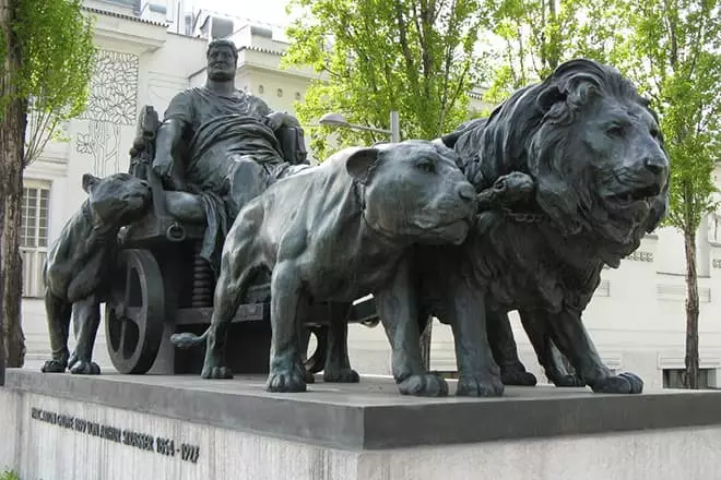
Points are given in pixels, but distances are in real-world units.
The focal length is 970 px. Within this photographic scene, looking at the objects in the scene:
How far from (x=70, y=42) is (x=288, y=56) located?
445 cm

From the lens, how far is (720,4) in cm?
1636

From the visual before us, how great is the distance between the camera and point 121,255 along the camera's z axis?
7.25 m

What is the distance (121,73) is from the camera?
18.0 metres

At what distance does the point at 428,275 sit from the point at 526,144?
84 centimetres

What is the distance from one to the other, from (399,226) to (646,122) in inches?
43.9

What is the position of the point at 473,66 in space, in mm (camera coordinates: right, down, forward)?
(1741, -2684, 14883)

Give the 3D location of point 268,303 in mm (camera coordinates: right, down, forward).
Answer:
(-567, 393, 5938)

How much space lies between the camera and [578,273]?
4.50m

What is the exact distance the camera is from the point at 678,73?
1593 centimetres

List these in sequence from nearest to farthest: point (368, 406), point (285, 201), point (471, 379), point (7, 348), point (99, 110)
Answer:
1. point (368, 406)
2. point (471, 379)
3. point (285, 201)
4. point (7, 348)
5. point (99, 110)

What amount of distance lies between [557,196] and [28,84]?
8.67 meters

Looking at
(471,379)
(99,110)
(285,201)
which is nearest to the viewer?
(471,379)

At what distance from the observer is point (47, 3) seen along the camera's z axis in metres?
11.3

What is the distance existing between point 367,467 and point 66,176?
47.9 ft

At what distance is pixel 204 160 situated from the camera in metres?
7.25

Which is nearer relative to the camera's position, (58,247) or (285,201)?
(285,201)

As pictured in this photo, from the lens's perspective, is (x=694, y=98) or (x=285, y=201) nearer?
(x=285, y=201)

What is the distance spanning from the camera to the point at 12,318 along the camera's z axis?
35.4 feet

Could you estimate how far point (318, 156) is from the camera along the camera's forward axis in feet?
52.2

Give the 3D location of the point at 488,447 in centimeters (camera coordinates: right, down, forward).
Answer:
(50, 82, 380)

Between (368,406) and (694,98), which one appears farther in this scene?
(694,98)

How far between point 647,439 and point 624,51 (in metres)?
12.6
